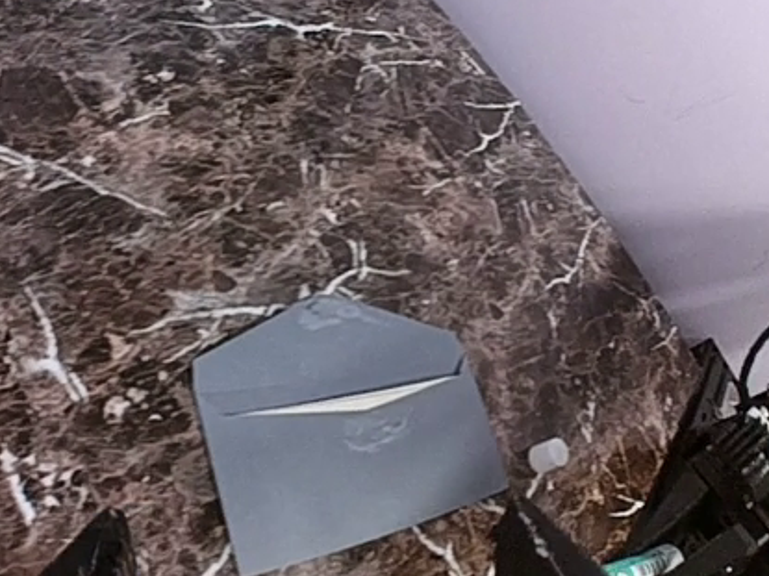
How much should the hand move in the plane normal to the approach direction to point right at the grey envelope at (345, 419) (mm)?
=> 23 mm right, 193 mm down
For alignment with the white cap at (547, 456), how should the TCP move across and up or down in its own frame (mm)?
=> 182 mm right, 267 mm down
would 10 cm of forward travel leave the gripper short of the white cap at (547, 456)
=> Yes
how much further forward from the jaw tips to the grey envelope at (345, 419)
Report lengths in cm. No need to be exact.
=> 23 cm
